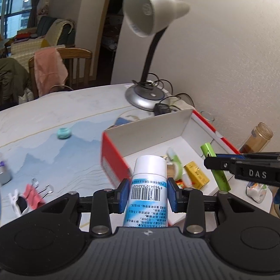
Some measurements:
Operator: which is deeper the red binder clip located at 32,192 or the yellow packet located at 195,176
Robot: yellow packet
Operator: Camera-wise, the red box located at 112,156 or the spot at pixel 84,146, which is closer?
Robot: red box located at 112,156
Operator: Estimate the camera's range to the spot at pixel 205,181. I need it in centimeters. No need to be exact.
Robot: 36
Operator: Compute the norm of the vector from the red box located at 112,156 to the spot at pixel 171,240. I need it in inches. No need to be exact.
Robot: 10
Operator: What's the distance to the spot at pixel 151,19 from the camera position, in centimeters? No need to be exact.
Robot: 33
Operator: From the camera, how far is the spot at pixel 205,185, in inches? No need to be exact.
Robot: 15
